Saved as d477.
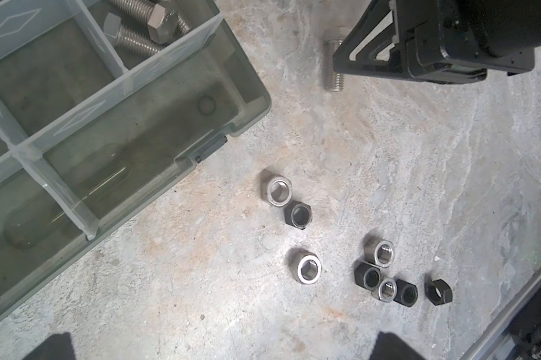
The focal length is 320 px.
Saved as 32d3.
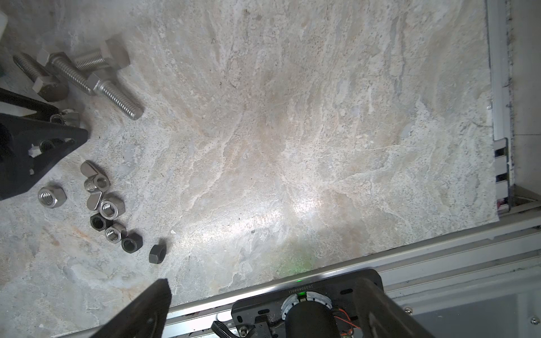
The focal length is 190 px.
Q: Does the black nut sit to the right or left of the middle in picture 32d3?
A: left
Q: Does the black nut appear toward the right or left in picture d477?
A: right
